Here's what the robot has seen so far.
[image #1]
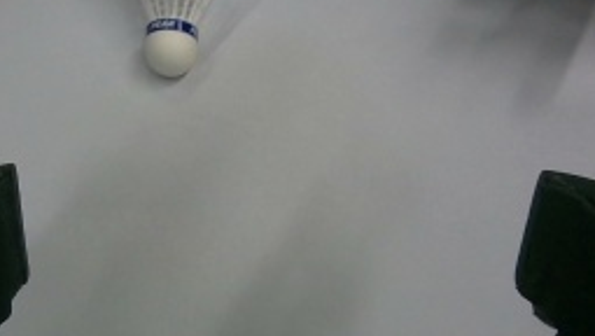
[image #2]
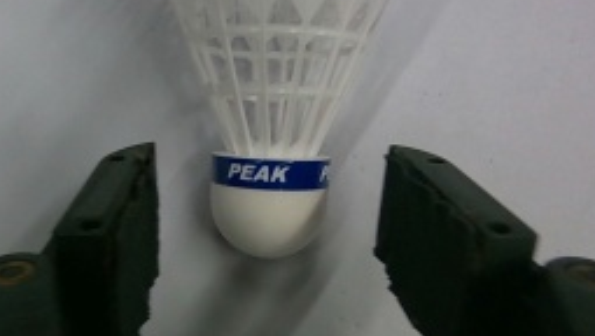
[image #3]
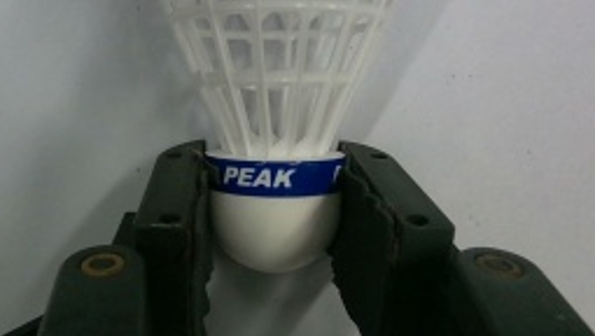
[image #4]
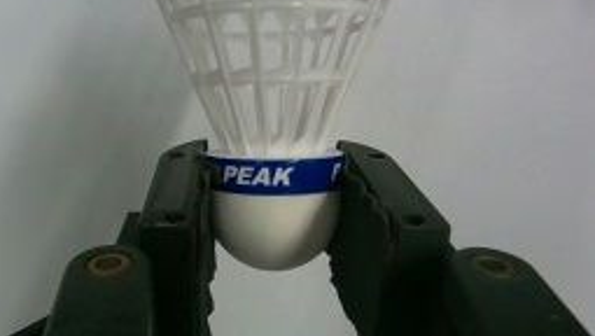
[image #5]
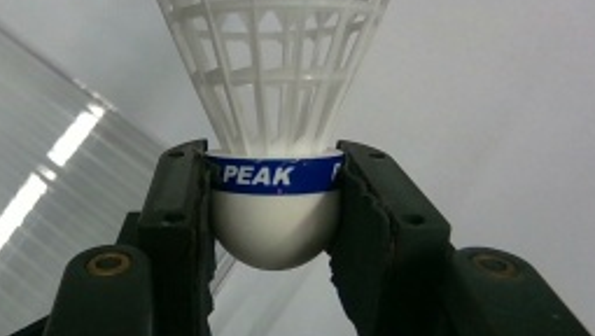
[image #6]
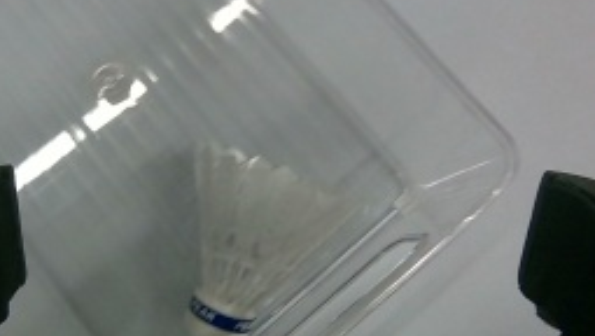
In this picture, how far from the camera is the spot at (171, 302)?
I'd say 21.1 centimeters.
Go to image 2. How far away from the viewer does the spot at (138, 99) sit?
Estimated at 12.4 centimeters.
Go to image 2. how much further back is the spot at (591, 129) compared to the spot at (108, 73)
Just about 2.2 centimeters.
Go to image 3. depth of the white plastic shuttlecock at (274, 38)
Its depth is about 7.2 centimeters.
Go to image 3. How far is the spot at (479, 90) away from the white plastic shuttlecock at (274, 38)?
About 6.6 centimeters.
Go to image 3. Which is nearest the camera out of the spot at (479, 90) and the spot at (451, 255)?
Should be the spot at (451, 255).
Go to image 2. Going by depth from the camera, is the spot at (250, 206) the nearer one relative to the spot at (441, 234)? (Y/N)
N
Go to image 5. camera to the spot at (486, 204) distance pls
That's 28.4 centimeters.
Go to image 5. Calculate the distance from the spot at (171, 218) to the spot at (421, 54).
I get 24.1 centimeters.
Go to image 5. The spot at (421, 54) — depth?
About 29.0 centimeters from the camera.
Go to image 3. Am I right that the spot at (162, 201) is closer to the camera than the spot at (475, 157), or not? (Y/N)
Y
